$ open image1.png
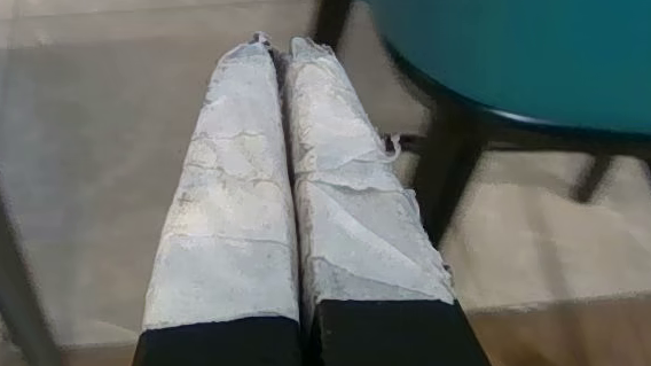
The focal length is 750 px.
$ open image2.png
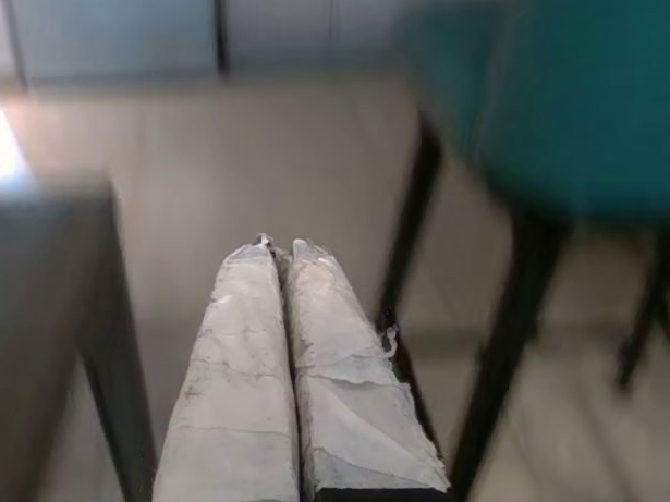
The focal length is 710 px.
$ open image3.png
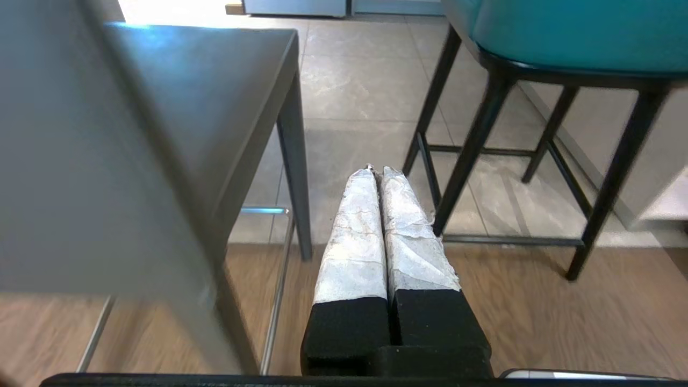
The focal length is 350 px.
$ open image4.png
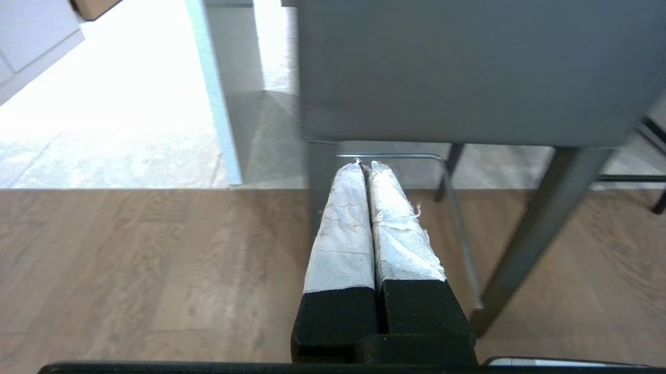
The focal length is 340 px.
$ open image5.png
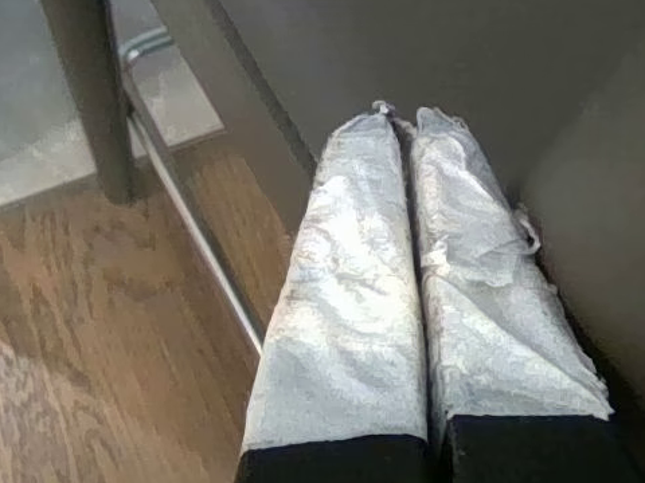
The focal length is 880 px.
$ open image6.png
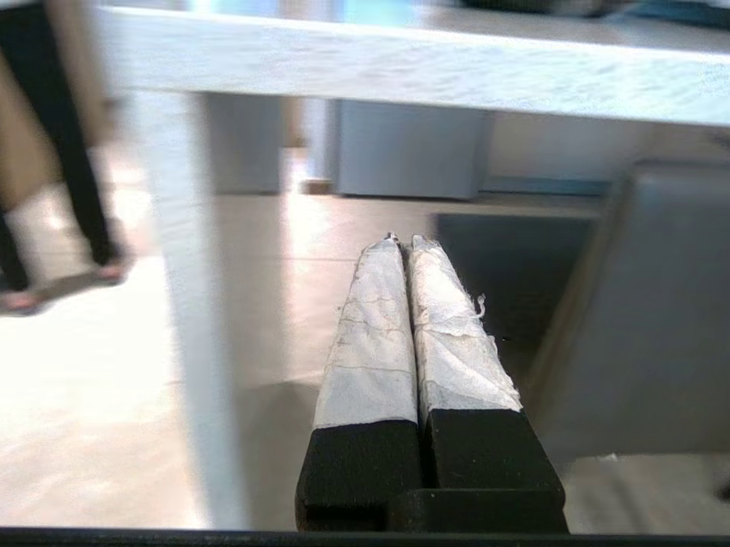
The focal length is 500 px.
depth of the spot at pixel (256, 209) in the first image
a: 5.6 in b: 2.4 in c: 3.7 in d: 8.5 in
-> c
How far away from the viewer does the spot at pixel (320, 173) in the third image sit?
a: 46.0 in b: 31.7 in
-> a
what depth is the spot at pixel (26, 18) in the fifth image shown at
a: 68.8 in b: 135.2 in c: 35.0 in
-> c
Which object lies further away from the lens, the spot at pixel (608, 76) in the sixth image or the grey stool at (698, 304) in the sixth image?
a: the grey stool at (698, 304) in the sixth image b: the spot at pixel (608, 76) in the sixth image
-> a
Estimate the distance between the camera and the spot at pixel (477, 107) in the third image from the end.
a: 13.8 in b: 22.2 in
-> a
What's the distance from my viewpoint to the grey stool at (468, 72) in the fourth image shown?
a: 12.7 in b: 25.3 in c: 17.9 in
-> a
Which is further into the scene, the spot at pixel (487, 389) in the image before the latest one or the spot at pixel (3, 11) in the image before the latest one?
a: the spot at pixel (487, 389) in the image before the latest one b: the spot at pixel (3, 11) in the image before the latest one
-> b
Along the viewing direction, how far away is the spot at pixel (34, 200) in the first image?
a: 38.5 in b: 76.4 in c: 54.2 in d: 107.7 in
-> a
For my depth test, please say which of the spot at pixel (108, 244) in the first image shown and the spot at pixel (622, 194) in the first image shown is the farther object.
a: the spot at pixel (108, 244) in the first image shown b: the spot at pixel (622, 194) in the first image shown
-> b
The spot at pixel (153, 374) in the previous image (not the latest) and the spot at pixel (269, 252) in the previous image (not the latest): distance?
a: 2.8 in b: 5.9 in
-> b
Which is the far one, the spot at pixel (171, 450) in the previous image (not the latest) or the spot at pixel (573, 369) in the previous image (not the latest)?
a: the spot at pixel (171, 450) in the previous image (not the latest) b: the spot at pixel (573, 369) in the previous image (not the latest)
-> a
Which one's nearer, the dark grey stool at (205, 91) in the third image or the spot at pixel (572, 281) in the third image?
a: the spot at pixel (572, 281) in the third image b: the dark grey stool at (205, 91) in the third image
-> b
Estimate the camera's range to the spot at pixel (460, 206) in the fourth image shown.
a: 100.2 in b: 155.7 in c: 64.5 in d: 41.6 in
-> d
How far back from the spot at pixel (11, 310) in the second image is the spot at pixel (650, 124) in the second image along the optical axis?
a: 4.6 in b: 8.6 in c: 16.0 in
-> a
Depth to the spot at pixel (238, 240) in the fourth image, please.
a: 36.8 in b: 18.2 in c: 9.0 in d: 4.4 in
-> a
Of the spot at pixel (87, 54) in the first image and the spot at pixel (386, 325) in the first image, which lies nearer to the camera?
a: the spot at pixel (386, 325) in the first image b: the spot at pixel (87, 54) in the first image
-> a
